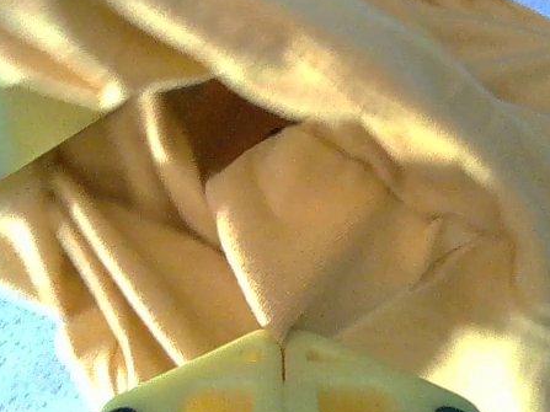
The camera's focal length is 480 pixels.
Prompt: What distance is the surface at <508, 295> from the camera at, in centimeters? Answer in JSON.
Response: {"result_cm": 17.8}

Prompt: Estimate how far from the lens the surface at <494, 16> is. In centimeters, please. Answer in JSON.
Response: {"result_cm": 26.6}

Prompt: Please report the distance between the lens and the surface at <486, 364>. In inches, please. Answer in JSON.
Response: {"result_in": 6.9}

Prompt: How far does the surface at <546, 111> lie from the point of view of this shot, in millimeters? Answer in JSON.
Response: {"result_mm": 238}

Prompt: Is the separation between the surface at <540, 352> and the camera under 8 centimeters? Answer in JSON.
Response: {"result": false}

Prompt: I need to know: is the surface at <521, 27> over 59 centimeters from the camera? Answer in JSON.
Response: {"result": false}

